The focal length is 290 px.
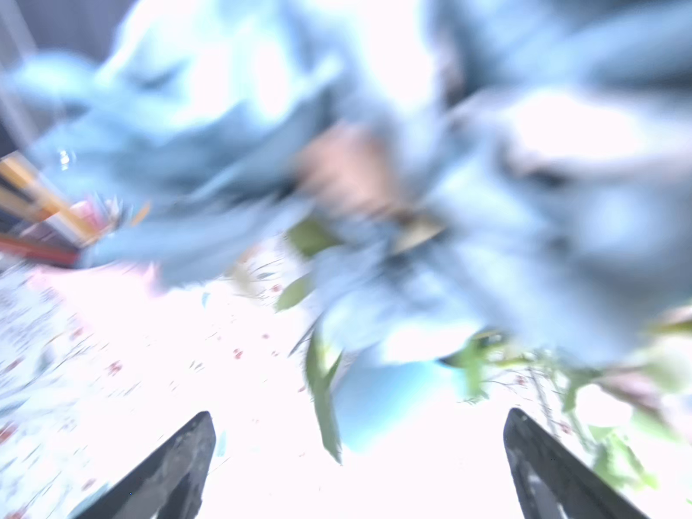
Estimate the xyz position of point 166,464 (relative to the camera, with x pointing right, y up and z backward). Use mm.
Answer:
(-45, -48, -75)

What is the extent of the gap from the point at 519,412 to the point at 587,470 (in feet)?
0.07

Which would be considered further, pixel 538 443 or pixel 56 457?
pixel 56 457

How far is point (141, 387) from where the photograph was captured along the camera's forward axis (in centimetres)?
33.2

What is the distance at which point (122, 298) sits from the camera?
0.33 metres

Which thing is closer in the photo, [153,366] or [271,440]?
[271,440]

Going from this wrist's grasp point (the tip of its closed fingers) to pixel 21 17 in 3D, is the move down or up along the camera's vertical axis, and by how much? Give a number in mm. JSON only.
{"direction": "up", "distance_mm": 358}

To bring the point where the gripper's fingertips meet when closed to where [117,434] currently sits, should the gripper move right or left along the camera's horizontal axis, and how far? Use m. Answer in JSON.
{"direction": "left", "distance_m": 0.233}

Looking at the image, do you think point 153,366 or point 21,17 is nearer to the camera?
point 153,366

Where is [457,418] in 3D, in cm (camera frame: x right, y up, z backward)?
(14.8, -19.5, -37.6)

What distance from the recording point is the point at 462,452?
35.2 centimetres

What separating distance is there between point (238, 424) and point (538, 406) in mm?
404

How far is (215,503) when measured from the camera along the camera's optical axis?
0.933ft

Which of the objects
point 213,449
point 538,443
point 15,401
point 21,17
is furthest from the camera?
point 21,17

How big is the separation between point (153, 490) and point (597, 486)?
0.10 metres

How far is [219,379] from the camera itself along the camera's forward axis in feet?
1.16

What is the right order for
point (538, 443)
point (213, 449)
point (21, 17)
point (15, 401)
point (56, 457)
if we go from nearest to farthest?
point (538, 443) → point (213, 449) → point (56, 457) → point (15, 401) → point (21, 17)

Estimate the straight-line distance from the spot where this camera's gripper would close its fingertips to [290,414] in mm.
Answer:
284

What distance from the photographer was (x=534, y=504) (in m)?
0.08

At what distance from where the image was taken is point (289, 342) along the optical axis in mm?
396

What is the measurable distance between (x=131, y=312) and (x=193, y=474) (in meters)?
0.33

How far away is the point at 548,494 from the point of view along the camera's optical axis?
0.07 m

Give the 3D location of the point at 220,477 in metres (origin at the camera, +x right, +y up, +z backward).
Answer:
(-0.125, -0.204, -0.297)

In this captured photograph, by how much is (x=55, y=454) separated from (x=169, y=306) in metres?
0.16

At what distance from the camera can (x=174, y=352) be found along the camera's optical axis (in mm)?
361

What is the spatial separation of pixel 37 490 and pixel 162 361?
12.8cm

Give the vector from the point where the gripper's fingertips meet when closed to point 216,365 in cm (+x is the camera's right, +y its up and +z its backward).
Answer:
(-16.0, -6.9, -26.7)
